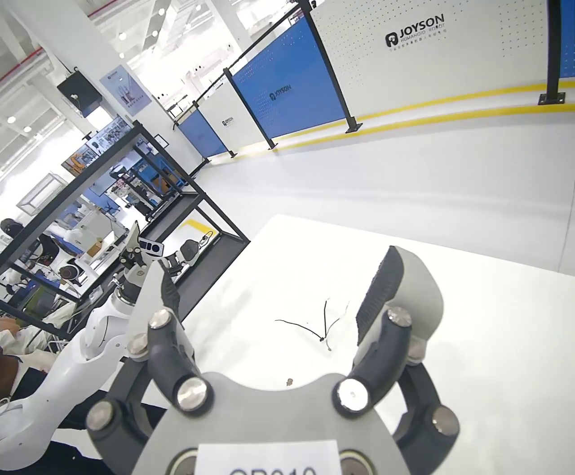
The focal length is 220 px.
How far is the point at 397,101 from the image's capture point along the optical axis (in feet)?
5.88

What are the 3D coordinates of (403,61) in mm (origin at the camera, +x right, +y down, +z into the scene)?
(894, -1277, 1500)

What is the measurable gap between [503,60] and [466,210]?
1.07m

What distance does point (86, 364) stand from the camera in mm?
361

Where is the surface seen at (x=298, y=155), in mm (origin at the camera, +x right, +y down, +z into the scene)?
(195, -928, 2561)

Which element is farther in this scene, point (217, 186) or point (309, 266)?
point (217, 186)

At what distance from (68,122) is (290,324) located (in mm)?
5071

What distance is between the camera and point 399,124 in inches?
71.05

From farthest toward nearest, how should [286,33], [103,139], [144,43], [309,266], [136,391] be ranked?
[144,43]
[103,139]
[286,33]
[309,266]
[136,391]

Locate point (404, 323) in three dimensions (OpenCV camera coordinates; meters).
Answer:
(0.042, 0.031, 0.073)

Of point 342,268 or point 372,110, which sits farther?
point 372,110

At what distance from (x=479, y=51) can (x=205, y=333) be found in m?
2.13

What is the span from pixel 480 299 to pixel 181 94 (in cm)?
525.2

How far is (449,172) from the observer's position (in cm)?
125.7

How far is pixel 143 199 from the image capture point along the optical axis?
301.4 cm

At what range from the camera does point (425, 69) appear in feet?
4.84

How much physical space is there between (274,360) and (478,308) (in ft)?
1.15

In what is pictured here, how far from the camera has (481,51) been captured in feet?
3.92

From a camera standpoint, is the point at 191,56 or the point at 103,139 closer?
the point at 103,139

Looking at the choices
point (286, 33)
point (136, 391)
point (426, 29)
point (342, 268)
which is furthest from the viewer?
point (286, 33)

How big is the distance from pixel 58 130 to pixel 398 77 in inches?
195.64

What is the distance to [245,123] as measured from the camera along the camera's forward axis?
292.6 centimetres

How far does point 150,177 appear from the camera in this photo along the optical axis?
3.00 m
